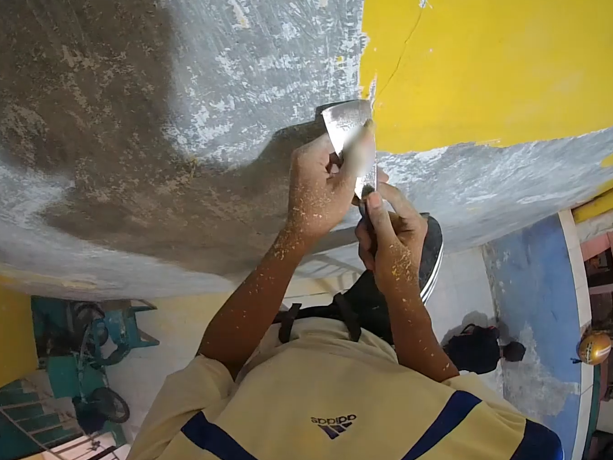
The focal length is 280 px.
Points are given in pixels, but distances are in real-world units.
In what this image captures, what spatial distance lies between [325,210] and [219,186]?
0.208m

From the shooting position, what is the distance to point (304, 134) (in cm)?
30.2

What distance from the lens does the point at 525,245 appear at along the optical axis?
193.3cm

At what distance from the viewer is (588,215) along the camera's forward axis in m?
1.362

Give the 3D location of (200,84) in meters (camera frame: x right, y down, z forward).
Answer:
(-0.091, -0.120, 0.199)

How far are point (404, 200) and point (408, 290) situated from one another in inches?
4.08

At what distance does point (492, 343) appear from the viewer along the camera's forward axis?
76.38 inches

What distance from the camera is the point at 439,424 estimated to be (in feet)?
0.614

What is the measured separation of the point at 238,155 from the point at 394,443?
0.344m

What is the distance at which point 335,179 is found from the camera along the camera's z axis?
266mm

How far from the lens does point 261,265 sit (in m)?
0.311

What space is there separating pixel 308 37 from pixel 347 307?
20.94 inches

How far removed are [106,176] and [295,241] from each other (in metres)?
0.269

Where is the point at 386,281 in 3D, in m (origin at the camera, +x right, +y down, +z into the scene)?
(0.092, 0.060, 0.310)

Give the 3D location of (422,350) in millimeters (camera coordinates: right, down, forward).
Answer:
(157, 170, 337)

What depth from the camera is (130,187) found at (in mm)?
345

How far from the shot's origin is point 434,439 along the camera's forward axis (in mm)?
168

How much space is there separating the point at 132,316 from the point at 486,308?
12.206 ft
